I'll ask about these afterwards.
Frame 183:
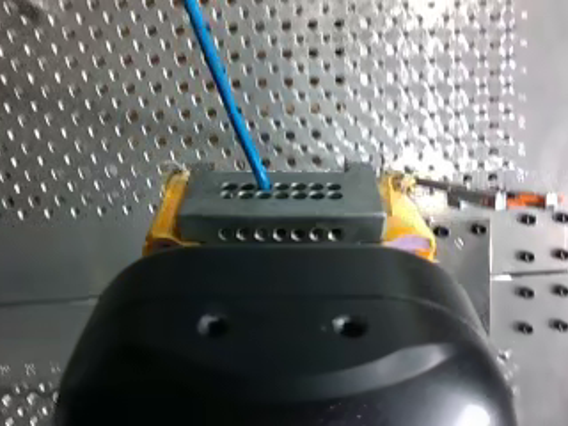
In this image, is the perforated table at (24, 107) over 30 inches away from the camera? no
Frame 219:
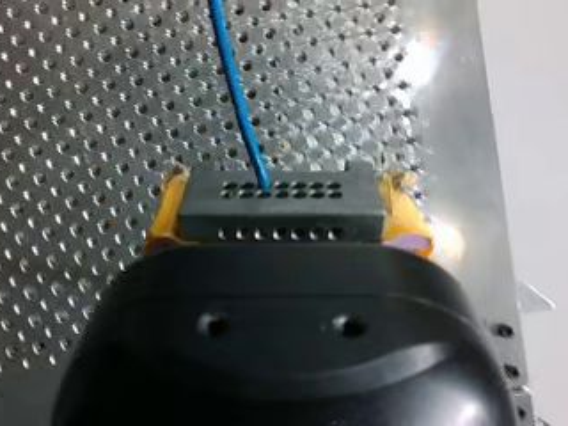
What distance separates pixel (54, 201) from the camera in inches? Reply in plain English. That's 15.0 inches.
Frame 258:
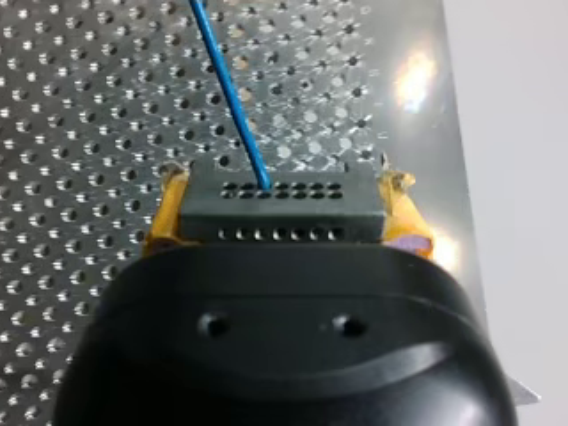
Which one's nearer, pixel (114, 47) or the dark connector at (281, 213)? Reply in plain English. The dark connector at (281, 213), I think.
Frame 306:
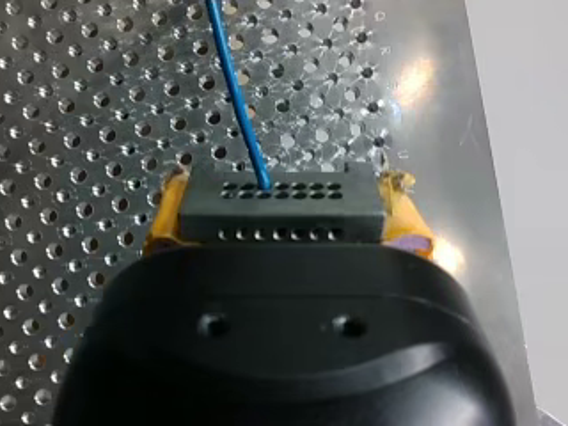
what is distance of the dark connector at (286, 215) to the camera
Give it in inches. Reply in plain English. Roughly 4.5 inches.
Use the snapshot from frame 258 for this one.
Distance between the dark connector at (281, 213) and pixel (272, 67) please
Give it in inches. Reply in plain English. I'd say 9.6 inches.
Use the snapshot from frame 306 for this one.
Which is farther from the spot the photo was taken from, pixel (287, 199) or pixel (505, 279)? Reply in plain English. Pixel (505, 279), by depth.
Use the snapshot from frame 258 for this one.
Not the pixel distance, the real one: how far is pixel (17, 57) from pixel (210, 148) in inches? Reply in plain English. Best guess: 5.4 inches.
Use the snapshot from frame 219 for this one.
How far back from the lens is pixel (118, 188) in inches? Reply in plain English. Roughly 15.1 inches from the viewpoint.
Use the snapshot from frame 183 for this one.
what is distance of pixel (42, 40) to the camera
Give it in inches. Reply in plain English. Depth: 15.3 inches.
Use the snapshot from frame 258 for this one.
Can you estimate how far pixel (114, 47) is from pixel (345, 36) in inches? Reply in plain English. Straight line: 5.8 inches.
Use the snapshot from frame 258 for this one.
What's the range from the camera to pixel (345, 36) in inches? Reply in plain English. 13.5 inches from the camera.
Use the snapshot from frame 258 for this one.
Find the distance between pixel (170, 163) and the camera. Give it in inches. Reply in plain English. Around 13.2 inches.
